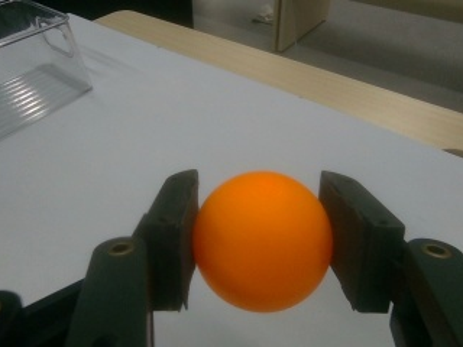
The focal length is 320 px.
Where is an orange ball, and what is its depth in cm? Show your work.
Position in the image: (262, 229)
Edges: (213, 192), (311, 290)
Size in the image = √((311 - 213)² + (290 - 192)²) = 139 px
Actual size ≈ 3.5 cm
Depth = focal length × actual size / size in the image = 320 × 3.5 / 139 = 8.1 cm
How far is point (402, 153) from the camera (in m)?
0.255
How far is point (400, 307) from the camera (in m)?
0.066
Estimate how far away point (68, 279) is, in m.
0.191
